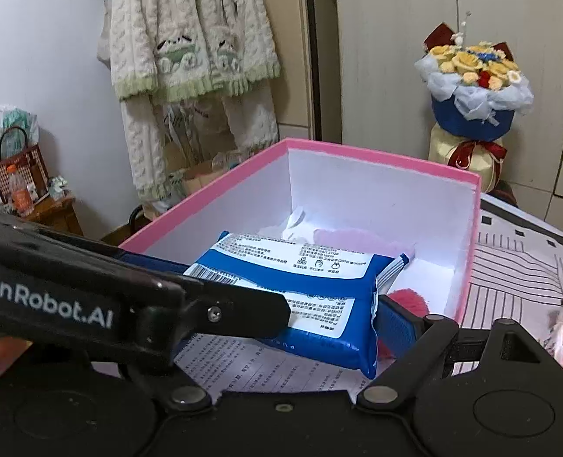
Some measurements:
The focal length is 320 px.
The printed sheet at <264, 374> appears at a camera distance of 23cm.
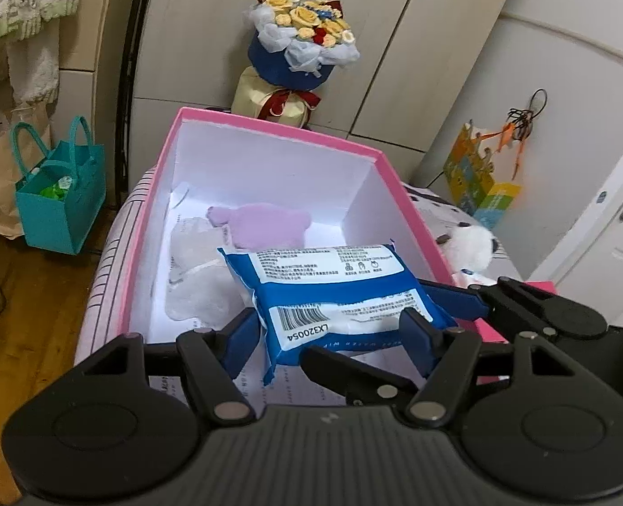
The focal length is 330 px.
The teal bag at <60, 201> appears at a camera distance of 62cm.
